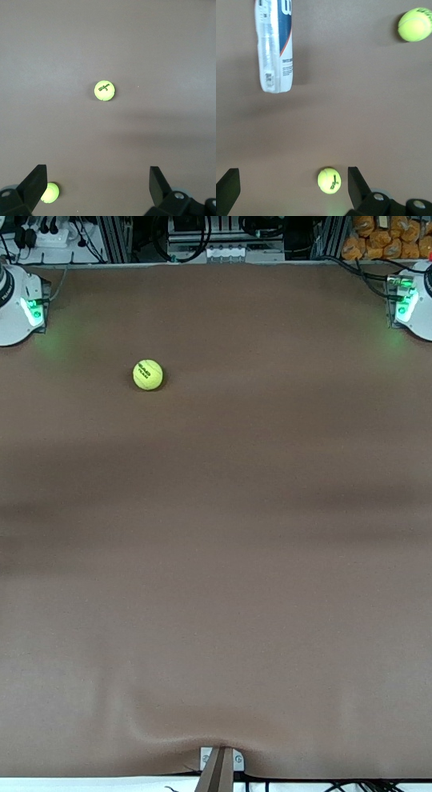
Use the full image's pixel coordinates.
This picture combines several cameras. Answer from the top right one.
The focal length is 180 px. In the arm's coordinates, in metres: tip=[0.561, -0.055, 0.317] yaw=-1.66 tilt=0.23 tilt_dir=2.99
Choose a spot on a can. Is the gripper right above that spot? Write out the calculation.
Can: at (274, 40)
Spot straight below the gripper: (302, 82)
Gap right in the image ≈ -0.046 m
Gap up in the image ≈ 0.104 m
Image right, in the arm's axes = (cos(yaw), sin(yaw)) = (cos(-1.66), sin(-1.66)) = (-0.089, -0.996)
Image up, in the arm's axes = (-sin(yaw), cos(yaw)) = (0.996, -0.089)
Move = gap right × image right + gap up × image up = -0.046 × (-0.089, -0.996) + 0.104 × (0.996, -0.089) = (0.108, 0.037) m
Target = tip + move = (0.561, -0.055) + (0.108, 0.037) = (0.669, -0.018) m
Length of the move = √(0.108² + 0.037²) = 0.114 m
Lined up (within 0.02 m)? 0.114 ≥ 0.02, so no
